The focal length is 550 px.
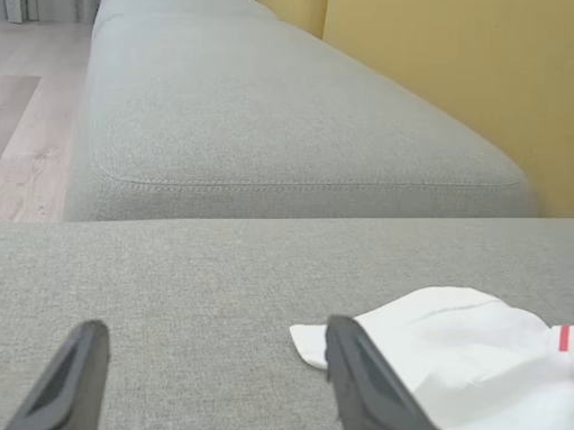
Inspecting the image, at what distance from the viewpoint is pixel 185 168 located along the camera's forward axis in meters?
0.590

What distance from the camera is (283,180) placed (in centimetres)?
61.1

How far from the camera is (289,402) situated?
0.243 m

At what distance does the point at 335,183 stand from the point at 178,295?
13.58 inches

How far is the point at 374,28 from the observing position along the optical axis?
1.294m

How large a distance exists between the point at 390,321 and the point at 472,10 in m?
0.792

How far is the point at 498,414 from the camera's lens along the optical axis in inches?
8.65

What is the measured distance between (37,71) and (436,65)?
1.830m

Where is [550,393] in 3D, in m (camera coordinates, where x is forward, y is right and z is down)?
(0.219, 0.102, 0.070)

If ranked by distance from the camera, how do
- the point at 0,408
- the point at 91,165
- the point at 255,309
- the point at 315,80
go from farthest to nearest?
the point at 315,80 → the point at 91,165 → the point at 255,309 → the point at 0,408

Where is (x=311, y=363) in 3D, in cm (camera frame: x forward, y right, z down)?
(26.6, 1.2, 7.3)

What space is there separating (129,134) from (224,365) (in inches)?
17.56

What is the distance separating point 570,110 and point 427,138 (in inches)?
6.89

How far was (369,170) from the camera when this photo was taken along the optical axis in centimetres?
64.7

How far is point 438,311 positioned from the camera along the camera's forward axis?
0.289m

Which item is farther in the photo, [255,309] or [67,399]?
[255,309]

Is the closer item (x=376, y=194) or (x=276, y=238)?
(x=276, y=238)

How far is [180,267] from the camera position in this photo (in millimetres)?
342

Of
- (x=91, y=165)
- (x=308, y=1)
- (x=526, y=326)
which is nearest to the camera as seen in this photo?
(x=526, y=326)

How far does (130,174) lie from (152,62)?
412 mm

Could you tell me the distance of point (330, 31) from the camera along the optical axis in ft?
5.103

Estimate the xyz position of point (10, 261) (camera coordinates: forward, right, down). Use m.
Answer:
(0.332, -0.176, 0.028)

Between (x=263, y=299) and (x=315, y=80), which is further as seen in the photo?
(x=315, y=80)
